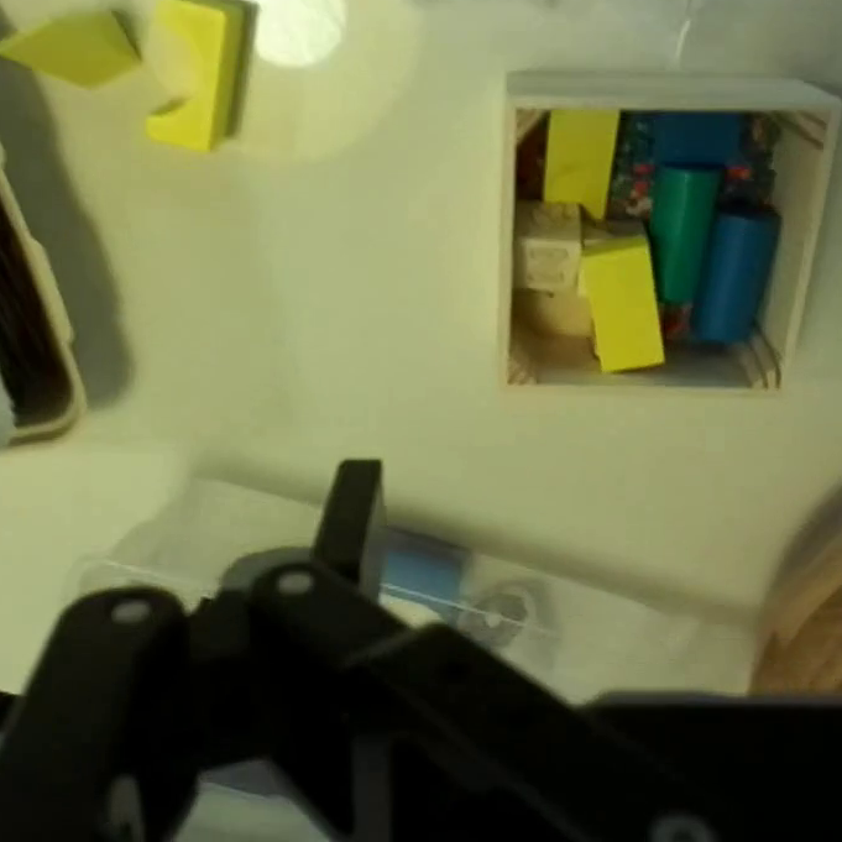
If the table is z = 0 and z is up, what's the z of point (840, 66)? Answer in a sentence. Point (840, 66) is 0.0 centimetres above the table.
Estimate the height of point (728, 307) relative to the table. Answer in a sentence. Measured up from the table, point (728, 307) is at 3.1 centimetres.
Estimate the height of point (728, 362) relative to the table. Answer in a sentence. Relative to the table, the height of point (728, 362) is 3.8 centimetres.
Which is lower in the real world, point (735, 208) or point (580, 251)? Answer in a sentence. Of point (735, 208) and point (580, 251), point (735, 208) is lower.
